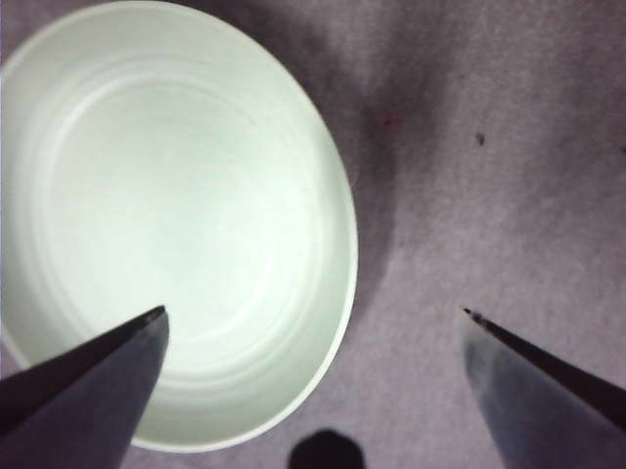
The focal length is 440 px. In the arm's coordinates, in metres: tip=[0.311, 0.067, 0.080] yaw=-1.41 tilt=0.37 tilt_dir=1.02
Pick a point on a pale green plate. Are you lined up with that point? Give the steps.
Pale green plate: at (174, 176)
Spot straight below the gripper: (356, 278)
Error right in the image: about -0.095 m
Error up in the image: about 0.041 m
Image right, in the arm's axes = (cos(yaw), sin(yaw)) = (cos(-1.41), sin(-1.41)) = (0.160, -0.987)
Image up, in the arm's axes = (-sin(yaw), cos(yaw)) = (0.987, 0.160)
Move = error right * image right + error up * image up = -0.095 * (0.160, -0.987) + 0.041 * (0.987, 0.160) = (0.025, 0.100) m
Target = tip + move = (0.311, 0.067) + (0.025, 0.100) = (0.336, 0.167) m
Distance to move = sqrt(0.025^2 + 0.100^2) = 0.103 m
Lined up (within 0.02 m)? 0.103 >= 0.02, so no
